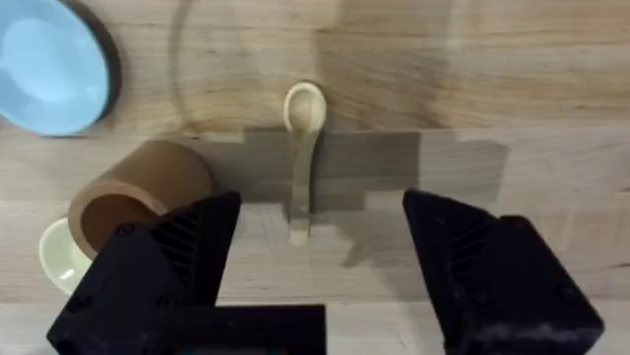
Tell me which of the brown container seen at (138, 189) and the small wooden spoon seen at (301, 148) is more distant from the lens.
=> The small wooden spoon
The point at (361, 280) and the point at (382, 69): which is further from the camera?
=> The point at (361, 280)
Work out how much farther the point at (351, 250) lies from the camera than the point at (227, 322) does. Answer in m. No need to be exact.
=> Roughly 0.15 m
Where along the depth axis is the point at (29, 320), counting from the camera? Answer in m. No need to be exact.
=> Roughly 0.29 m
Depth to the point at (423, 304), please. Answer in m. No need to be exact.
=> Roughly 0.27 m
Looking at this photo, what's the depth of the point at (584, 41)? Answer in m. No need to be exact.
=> Roughly 0.19 m
